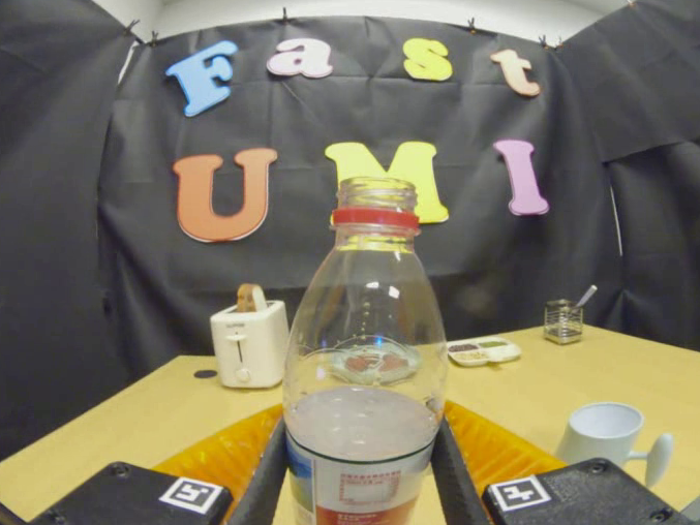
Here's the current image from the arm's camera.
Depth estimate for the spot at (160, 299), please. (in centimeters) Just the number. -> 86.7
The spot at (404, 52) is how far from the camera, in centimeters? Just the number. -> 100.6
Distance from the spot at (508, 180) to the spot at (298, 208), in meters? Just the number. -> 0.660
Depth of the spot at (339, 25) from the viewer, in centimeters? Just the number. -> 100.5
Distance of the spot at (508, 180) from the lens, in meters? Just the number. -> 0.970
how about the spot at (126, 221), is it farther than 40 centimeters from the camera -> yes
